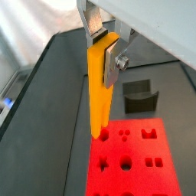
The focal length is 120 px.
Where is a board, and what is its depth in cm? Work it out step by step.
Pixel: (134, 162)
Endpoints: (90, 157), (171, 157)
Apparent size = 171 - 90 = 81 px
Physical size ≈ 22.8 cm
Depth = focal length × physical size / apparent size = 120 × 22.8 / 81 = 33.8 cm
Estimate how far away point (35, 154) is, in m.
0.362
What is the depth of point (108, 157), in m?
0.356
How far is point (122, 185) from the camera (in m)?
0.309
